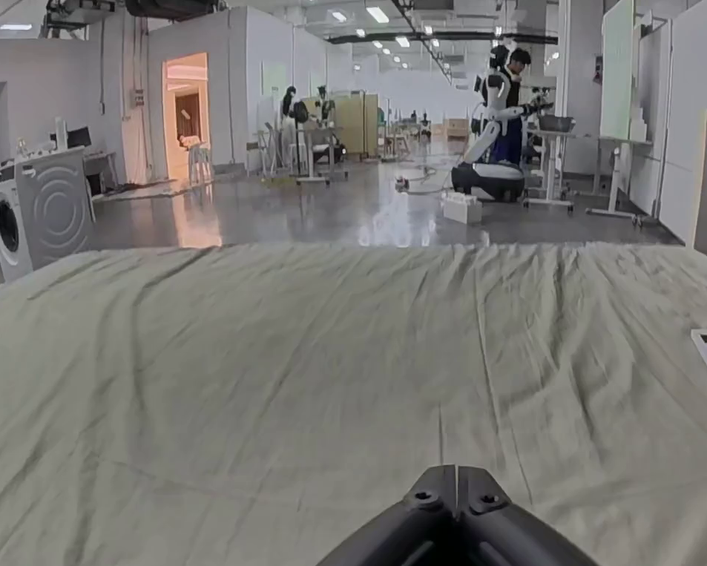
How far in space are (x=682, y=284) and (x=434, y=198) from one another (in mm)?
3655

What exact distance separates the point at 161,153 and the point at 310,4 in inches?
152.28

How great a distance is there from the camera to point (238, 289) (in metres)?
0.834

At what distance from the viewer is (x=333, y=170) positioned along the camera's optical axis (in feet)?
20.833

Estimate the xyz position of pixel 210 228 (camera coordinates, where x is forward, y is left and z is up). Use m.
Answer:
(3.918, 1.380, 0.506)

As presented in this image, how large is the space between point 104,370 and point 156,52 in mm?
8376

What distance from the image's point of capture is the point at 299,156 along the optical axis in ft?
20.479

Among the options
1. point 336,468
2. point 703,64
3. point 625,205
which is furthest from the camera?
point 625,205

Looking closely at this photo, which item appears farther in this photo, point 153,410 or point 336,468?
point 153,410

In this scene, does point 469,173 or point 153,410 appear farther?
point 469,173

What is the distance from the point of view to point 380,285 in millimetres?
793

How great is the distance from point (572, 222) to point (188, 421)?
3.354m

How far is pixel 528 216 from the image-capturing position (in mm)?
3309

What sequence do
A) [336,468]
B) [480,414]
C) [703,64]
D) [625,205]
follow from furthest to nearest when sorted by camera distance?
[625,205], [703,64], [480,414], [336,468]

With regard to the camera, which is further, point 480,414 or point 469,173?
point 469,173

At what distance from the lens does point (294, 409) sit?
18.43 inches

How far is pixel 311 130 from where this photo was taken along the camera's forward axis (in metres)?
6.122

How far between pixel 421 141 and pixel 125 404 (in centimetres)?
679.7

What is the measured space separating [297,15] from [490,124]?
5550 millimetres

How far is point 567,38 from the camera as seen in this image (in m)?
4.578

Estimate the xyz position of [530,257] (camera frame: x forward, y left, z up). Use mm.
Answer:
(879, -393, 58)

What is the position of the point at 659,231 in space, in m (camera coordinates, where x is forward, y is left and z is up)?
(2.761, -2.440, 0.448)

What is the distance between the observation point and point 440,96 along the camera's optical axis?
658.2cm
